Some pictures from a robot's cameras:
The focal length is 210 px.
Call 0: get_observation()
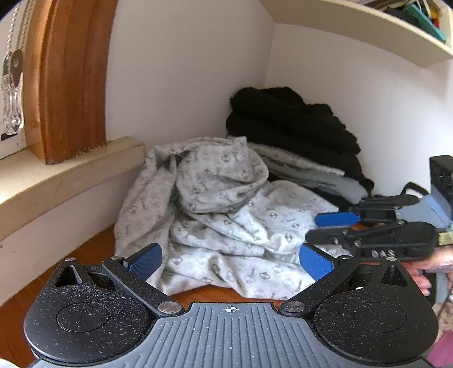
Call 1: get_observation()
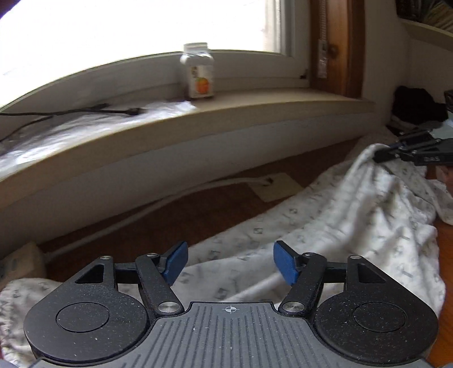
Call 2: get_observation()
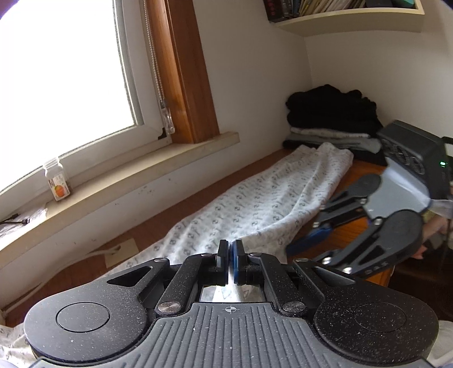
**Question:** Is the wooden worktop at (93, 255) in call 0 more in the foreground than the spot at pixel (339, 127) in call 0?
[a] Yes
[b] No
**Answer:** a

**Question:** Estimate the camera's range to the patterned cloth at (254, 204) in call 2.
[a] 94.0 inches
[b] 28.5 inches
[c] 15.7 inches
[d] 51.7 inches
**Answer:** c

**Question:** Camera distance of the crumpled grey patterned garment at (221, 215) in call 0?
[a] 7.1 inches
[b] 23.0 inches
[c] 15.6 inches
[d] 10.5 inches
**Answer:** d

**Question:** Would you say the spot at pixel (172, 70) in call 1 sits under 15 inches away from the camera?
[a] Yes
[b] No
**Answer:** a

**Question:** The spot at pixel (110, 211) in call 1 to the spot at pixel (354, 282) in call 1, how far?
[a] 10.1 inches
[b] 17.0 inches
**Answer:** a

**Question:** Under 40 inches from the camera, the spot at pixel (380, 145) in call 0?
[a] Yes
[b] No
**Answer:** a

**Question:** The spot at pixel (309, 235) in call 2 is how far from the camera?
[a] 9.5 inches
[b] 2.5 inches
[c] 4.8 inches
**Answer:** a

